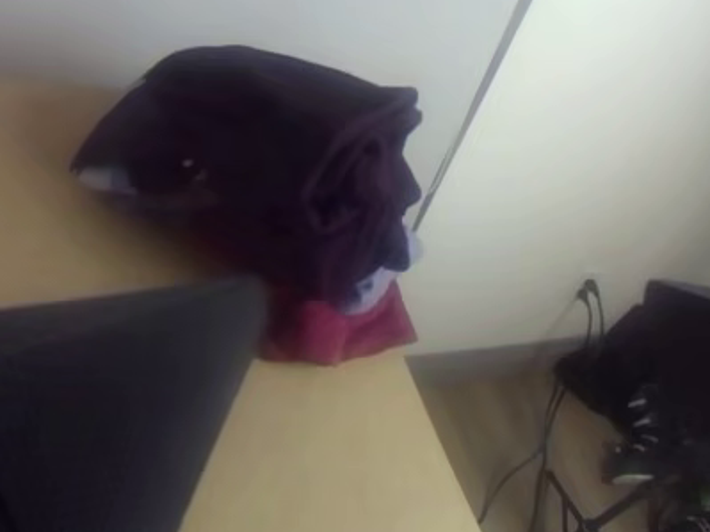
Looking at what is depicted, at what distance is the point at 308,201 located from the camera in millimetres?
379

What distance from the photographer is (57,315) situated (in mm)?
68

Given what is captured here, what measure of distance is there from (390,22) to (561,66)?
314 millimetres

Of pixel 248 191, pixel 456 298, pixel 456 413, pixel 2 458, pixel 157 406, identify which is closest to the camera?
pixel 2 458

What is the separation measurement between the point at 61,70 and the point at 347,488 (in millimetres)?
608

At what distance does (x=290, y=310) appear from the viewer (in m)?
0.438

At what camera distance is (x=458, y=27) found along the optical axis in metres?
0.792

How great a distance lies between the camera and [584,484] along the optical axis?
56.58 inches

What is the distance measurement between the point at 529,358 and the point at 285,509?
1358mm

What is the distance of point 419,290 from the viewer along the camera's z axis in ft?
4.111

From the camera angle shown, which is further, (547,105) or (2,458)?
(547,105)

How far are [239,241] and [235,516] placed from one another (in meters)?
0.199

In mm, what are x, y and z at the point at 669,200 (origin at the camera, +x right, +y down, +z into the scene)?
(728, -134, 1284)

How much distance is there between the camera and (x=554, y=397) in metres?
1.625

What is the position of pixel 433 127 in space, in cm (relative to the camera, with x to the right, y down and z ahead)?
(12.1, -21.5, 92.7)

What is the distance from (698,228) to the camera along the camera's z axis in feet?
4.698

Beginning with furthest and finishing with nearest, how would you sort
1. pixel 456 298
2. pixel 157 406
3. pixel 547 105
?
pixel 456 298
pixel 547 105
pixel 157 406

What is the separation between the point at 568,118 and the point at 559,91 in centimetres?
6.9

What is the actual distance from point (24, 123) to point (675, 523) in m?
1.652

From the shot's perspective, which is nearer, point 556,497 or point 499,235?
point 499,235

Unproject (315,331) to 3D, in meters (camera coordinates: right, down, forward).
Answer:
(-0.028, 0.047, 0.435)

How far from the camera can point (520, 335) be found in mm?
1537
